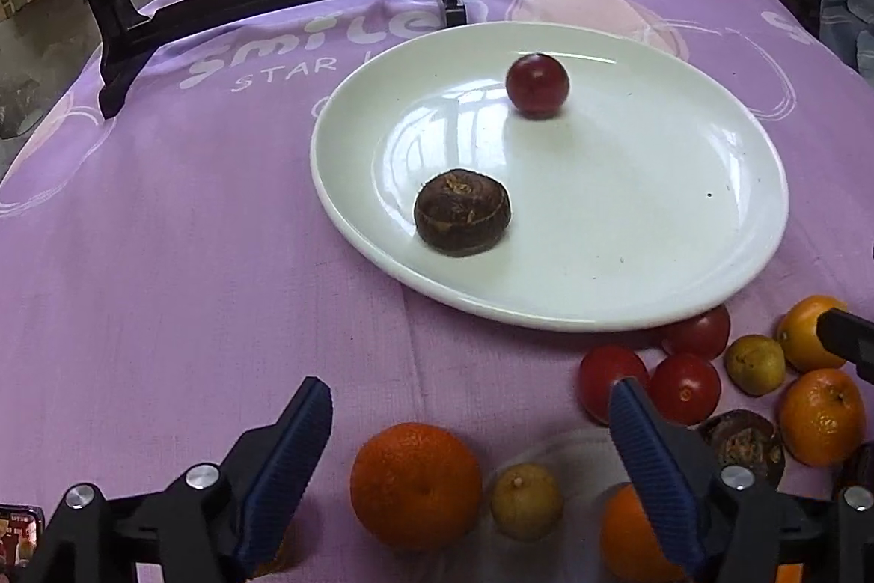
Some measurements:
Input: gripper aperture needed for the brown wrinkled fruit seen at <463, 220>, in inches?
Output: roughly 1.6 in
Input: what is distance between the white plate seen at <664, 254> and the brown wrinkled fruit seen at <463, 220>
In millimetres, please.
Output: roughly 99 mm
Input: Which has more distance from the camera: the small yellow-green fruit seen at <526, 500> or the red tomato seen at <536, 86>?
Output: the red tomato
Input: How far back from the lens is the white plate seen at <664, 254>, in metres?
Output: roughly 0.208 m
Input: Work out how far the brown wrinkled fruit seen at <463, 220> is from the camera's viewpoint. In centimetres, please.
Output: roughly 19.1 cm
